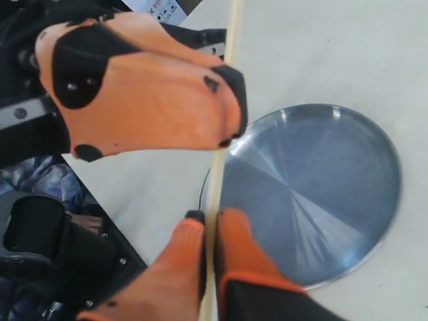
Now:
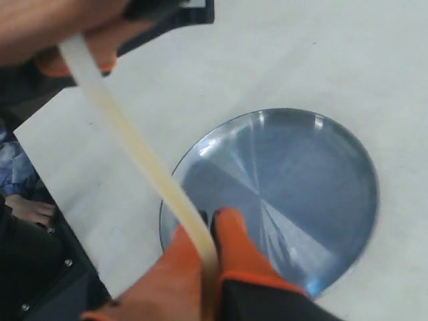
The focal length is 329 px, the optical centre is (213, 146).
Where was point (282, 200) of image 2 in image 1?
[310, 188]
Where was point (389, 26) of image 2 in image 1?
[400, 16]
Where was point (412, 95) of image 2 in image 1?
[427, 79]
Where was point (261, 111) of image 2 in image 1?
[283, 109]
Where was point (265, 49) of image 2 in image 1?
[283, 52]
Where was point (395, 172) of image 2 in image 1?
[416, 152]
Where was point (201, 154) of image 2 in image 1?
[232, 154]
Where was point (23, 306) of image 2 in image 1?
[88, 302]
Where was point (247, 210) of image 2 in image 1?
[279, 201]
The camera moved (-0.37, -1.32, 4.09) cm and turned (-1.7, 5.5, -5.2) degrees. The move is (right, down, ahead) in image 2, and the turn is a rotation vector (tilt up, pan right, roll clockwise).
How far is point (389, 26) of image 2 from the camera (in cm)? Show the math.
In image 1: (400, 16)
Lens distortion: small
Corrected for the turn = (400, 16) rotated by (1.7, -5.5, 5.2) degrees = (373, 27)
Shift in x = 373 - 389 = -16 px
Pixels from centre = 373 - 213 = 160 px
Depth = (focal length · move right - pixels from centre · move ahead) / shift = (329 · (-0.37) - 160 · 4.09) / (-16) = (-121.73 - 654.4) / (-16) = -776.13 / (-16) = 48.5 cm
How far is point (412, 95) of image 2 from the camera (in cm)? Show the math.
In image 1: (427, 79)
Lens distortion: small
Corrected for the turn = (427, 79) rotated by (1.7, -5.5, 5.2) degrees = (391, 90)
Shift in x = 391 - 412 = -21 px
Pixels from centre = 391 - 213 = 178 px
Depth = (focal length · move right - pixels from centre · move ahead) / shift = (329 · (-0.37) - 178 · 4.09) / (-21) = (-121.73 - 728.02) / (-21) = -849.75 / (-21) = 40.5 cm
